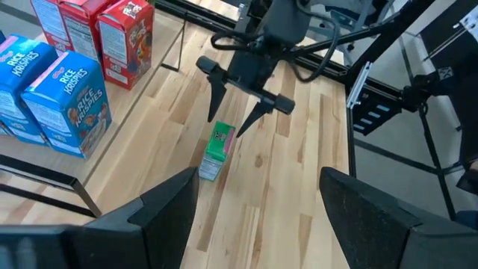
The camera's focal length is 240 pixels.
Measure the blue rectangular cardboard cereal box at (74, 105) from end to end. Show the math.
Real size ≈ 9.3 cm
Edges: (45, 134), (102, 78)
Size in pixels = √((102 − 45)² + (134 − 78)²) = 80 px
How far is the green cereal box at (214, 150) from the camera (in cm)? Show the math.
Real size ≈ 4.1 cm
Edges: (206, 147), (227, 156)
Size in pixels = √((227 − 206)² + (156 − 147)²) = 23 px
Distance = focal length × real size / size in pixels = 240 × 4.1 / 23 = 42.8 cm
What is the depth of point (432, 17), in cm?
339.7
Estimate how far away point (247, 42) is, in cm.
37.8
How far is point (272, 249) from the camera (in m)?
0.491
